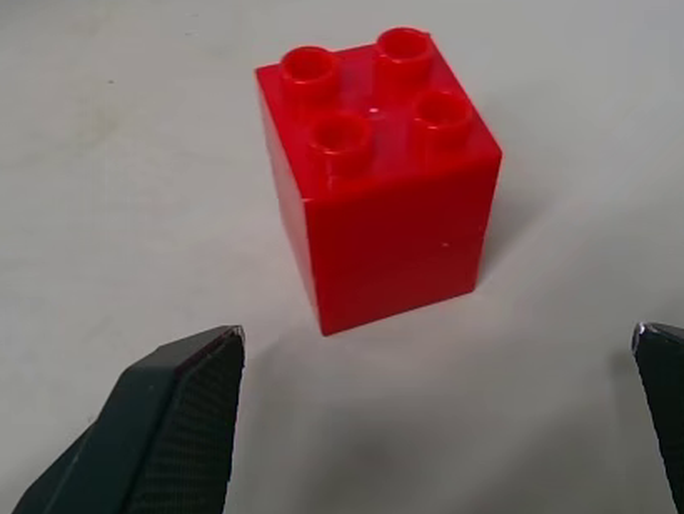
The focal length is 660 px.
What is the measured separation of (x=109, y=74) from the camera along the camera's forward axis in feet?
0.545

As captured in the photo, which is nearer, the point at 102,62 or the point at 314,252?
the point at 314,252

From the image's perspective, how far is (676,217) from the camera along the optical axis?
127mm

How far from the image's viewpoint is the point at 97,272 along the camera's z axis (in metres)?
0.130

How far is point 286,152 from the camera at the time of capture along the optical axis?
10.0 cm

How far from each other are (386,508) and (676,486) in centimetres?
4.1

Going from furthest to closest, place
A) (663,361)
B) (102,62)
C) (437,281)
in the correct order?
(102,62)
(437,281)
(663,361)

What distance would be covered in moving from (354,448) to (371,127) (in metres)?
0.050

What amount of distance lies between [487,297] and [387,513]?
0.043 meters

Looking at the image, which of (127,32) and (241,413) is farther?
(127,32)

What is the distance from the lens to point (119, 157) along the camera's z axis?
14.8cm

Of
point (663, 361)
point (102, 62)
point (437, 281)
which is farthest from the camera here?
point (102, 62)

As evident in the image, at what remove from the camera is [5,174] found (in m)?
0.148

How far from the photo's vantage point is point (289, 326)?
0.393 ft

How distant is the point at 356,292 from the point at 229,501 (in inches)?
1.50

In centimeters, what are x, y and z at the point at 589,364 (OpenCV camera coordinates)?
(4.2, 1.8, 11.0)

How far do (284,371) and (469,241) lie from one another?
3.8 centimetres

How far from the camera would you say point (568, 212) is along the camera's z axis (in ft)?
0.425

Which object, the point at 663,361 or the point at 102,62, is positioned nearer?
the point at 663,361

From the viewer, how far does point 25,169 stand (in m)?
0.148

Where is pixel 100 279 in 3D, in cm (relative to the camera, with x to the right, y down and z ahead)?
(-4.6, 0.4, 12.9)

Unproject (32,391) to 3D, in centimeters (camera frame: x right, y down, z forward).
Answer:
(-5.3, 2.3, 11.5)
